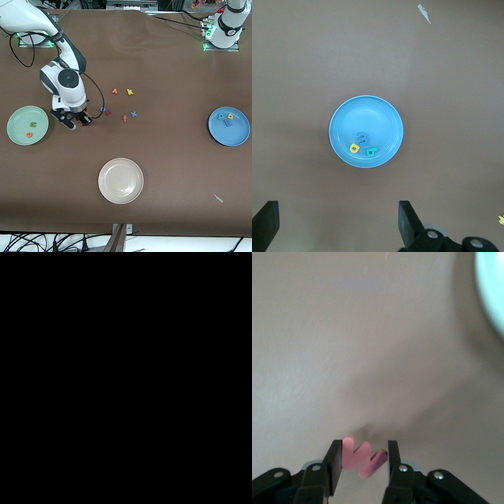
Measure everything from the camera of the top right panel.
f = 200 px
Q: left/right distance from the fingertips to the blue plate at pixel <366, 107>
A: Right by 2 in.
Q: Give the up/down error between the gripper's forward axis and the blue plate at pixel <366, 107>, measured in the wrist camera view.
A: Up by 3 in.
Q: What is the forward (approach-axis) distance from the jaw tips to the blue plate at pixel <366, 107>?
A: Roughly 15 in.
